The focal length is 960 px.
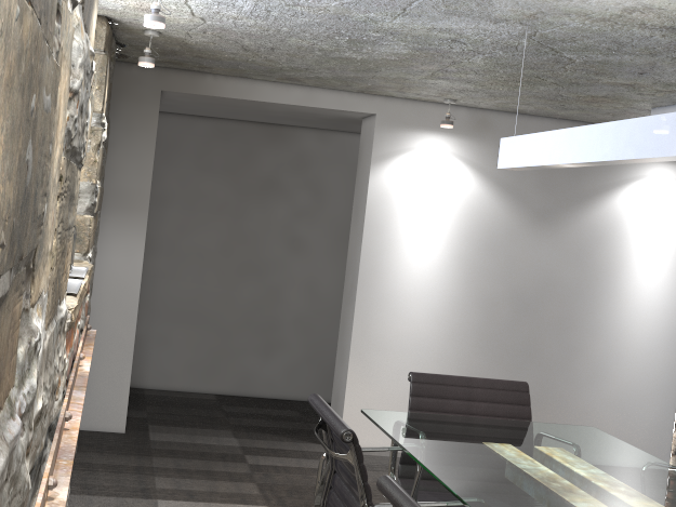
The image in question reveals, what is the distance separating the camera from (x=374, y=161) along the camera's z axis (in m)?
5.80

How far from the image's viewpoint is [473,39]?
12.6 ft

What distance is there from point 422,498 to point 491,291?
279cm

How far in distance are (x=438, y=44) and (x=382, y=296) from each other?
216 centimetres

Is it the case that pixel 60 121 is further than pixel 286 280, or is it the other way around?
pixel 286 280

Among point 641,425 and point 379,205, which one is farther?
point 641,425

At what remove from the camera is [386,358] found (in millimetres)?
5888

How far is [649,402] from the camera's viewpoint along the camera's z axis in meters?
6.30

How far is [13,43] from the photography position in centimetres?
82

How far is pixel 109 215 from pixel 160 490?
1.69 metres

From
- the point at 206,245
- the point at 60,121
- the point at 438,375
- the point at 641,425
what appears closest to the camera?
the point at 60,121

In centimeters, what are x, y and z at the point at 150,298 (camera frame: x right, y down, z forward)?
(-136, 33, 689)

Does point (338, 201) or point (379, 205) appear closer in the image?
point (379, 205)

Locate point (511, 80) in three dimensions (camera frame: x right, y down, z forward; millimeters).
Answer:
(846, -850, 4761)

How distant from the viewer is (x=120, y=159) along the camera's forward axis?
215 inches

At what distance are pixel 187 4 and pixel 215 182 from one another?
129 inches

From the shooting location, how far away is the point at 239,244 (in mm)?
7017

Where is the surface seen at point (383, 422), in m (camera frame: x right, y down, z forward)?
(0.15, 0.57, 3.30)

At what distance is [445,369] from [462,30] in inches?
109

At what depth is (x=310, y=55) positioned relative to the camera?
15.1 ft

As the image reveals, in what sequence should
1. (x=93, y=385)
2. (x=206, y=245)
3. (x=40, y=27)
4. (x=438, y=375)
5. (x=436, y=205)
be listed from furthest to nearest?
(x=206, y=245)
(x=436, y=205)
(x=93, y=385)
(x=438, y=375)
(x=40, y=27)

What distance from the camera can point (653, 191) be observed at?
6.22 metres

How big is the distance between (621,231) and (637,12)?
3.20m
